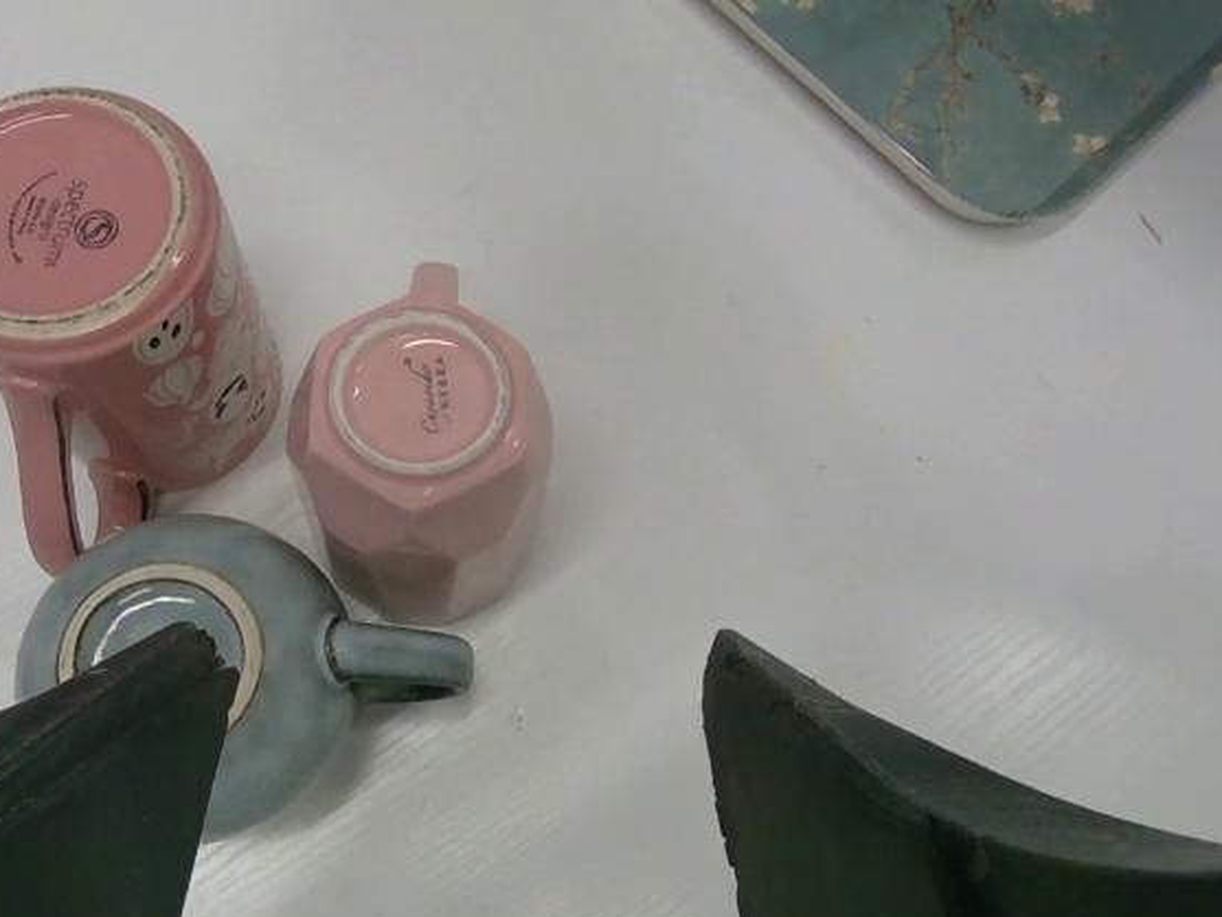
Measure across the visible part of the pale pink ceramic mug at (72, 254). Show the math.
Physical span ≈ 13.2 cm
Edge pixels: (1, 102), (181, 487)
Span in the image = √((181 - 1)² + (487 - 102)²) = 425 px
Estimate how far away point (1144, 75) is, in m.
0.42
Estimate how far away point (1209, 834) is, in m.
0.34
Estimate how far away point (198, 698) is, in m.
0.14
